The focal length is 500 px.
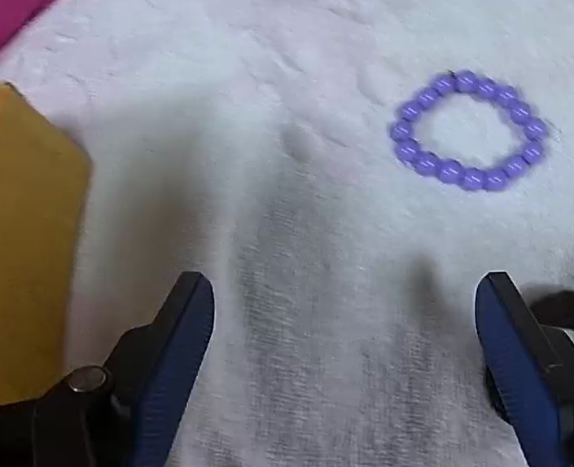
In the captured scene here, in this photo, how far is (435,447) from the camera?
0.132 metres

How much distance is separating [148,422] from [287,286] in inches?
3.41

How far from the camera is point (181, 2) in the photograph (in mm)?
263

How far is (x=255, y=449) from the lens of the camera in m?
0.147

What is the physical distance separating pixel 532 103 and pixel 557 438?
0.142 meters

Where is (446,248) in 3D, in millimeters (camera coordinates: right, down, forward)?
(53, 6, 161)

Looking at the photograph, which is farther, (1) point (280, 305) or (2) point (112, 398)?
(1) point (280, 305)

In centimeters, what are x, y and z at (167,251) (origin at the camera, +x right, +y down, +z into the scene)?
(-4.6, 0.8, 18.8)

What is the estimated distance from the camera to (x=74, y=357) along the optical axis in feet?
0.593

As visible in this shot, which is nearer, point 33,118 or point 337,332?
point 337,332

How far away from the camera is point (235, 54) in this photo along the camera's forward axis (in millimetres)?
224

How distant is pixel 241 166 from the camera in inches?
7.70

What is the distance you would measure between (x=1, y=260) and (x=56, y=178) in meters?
0.049

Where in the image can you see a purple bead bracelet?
[468,132]

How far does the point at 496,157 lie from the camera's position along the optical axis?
0.169 metres

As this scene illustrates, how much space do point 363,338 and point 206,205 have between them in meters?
0.080

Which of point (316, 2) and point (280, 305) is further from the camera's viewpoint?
point (316, 2)

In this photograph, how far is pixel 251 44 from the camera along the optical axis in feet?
0.729
